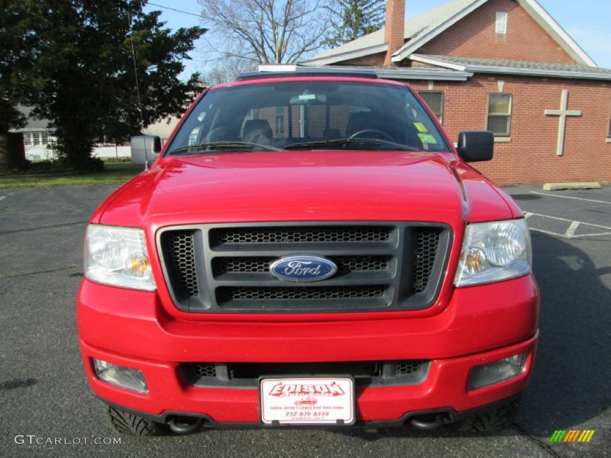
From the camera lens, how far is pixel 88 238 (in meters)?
1.95

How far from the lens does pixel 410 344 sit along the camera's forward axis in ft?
5.42

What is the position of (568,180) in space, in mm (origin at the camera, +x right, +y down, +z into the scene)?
(8879, -1639, 15508)

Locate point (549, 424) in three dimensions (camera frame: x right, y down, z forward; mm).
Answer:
(1220, 981, 2303)

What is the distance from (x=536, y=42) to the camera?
17297mm

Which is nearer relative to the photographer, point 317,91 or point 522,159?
point 317,91

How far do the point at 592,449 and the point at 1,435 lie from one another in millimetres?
2825

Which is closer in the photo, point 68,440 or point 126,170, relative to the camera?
point 68,440

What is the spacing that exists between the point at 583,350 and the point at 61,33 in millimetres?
20901

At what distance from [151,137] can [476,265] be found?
2480 mm

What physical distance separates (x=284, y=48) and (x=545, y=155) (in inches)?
1114

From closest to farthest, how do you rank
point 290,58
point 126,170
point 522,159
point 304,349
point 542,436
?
1. point 304,349
2. point 542,436
3. point 522,159
4. point 126,170
5. point 290,58

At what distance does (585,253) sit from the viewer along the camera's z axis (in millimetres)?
5715

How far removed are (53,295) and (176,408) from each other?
3.24m

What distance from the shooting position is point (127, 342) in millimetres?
1710

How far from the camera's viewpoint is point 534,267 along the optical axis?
5035mm

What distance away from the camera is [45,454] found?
7.06ft

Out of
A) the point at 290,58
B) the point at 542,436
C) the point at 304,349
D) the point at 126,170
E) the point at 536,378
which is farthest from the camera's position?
the point at 290,58

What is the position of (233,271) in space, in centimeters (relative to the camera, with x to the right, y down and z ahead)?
(-28, 16, 176)

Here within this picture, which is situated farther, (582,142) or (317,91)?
(582,142)

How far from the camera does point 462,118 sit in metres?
13.8

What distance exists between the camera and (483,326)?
5.54 ft

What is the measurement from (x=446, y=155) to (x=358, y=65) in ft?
46.7
